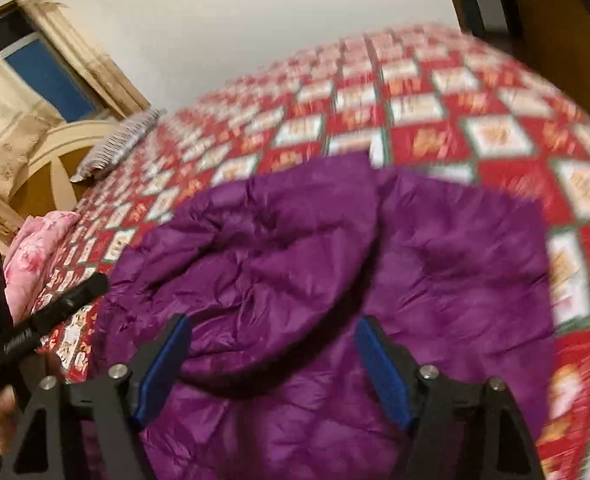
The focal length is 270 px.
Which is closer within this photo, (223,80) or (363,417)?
(363,417)

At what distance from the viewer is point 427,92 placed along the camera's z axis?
0.338 meters

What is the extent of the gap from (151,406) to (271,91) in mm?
741

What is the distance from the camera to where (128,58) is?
146.4cm

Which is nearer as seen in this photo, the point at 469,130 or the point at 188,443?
the point at 188,443

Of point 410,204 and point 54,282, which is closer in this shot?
point 410,204

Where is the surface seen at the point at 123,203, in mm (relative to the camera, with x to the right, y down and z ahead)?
(-456, -103, 594)

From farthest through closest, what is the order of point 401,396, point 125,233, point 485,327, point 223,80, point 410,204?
point 223,80, point 125,233, point 410,204, point 485,327, point 401,396

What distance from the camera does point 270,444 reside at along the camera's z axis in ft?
0.410

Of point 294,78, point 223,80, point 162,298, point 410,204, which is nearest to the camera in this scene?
point 410,204

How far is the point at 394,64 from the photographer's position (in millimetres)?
461

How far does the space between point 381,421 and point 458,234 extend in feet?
0.396

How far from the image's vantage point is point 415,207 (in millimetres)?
190

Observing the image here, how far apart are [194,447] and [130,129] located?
152.7 cm

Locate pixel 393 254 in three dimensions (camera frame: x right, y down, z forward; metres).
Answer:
(0.066, 0.009, 0.170)

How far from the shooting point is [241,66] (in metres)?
1.638

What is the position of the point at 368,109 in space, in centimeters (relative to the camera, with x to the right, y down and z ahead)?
(11.9, -20.3, 36.7)

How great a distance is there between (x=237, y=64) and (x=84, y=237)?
5.441ft

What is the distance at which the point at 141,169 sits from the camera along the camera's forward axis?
74.6 cm

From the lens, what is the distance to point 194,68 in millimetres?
1641

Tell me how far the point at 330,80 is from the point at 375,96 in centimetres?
19.0

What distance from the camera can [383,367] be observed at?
0.252 feet

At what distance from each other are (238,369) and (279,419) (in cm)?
4.2
